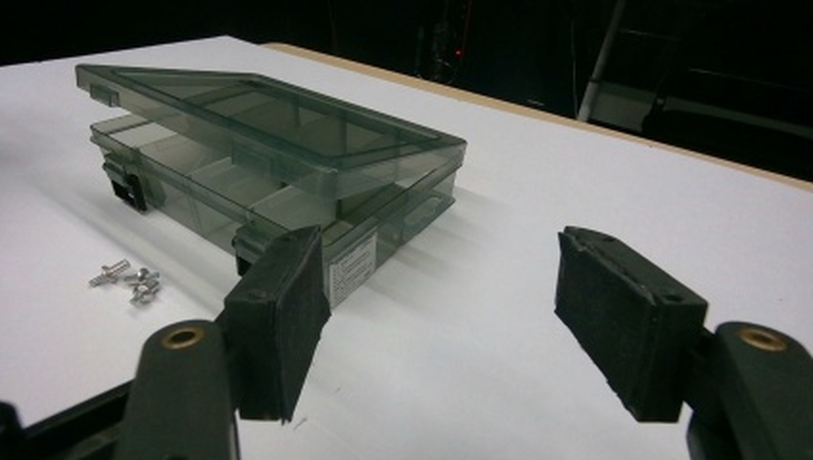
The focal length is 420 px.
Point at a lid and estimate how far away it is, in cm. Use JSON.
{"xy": [294, 121], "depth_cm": 32.4}
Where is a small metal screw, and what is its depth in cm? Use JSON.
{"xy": [108, 276], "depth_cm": 20.7}
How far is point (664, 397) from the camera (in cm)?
7.1
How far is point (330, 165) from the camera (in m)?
0.166
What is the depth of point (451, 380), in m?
0.181
